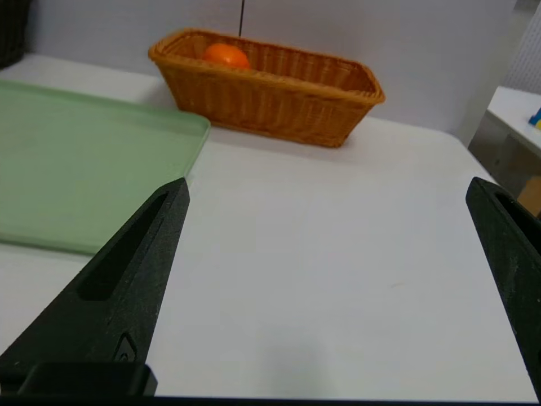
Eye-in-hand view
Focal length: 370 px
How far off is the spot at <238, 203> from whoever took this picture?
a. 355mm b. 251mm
a
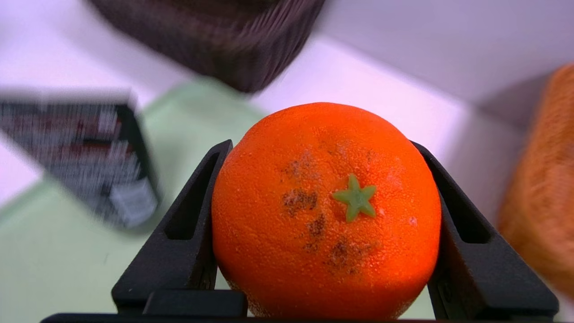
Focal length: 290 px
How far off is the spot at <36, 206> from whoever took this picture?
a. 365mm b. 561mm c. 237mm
c
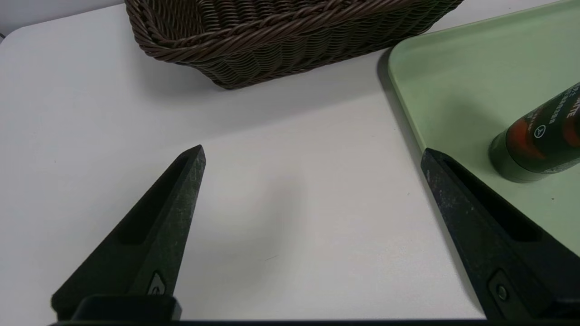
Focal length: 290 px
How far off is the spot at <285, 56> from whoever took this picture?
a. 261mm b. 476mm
a
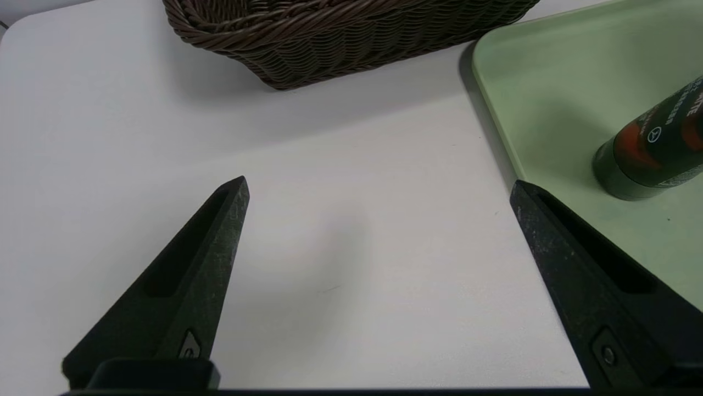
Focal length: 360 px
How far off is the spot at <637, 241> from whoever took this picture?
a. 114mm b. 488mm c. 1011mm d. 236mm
d
